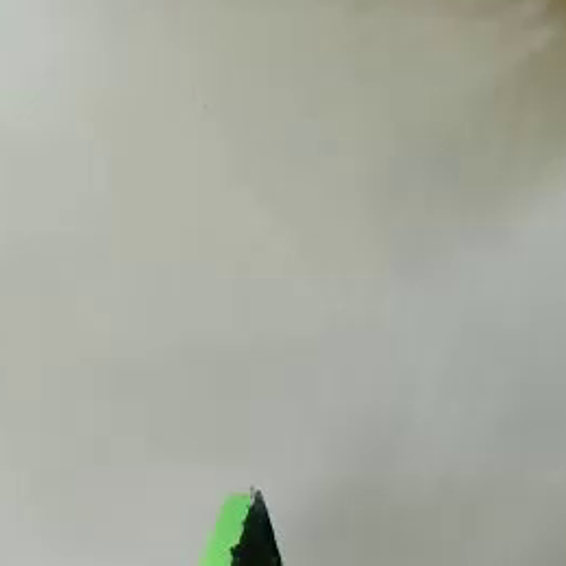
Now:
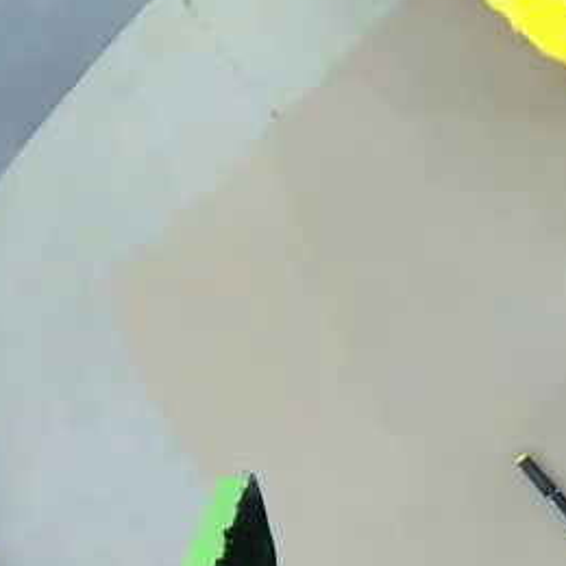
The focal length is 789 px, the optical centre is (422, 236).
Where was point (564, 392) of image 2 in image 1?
[361, 565]
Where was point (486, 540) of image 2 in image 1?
out of view
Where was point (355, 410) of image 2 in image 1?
out of view
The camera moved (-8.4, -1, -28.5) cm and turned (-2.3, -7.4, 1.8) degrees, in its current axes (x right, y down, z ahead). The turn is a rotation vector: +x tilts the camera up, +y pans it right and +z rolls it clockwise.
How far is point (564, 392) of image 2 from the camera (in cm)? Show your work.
In image 1: (361, 565)
Lens distortion: too large to triangulate
Depth by eye ≈ 53.4 cm
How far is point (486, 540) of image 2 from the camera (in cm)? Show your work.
In image 1: out of view, so can't triangulate
Depth by eye ≈ 54.1 cm
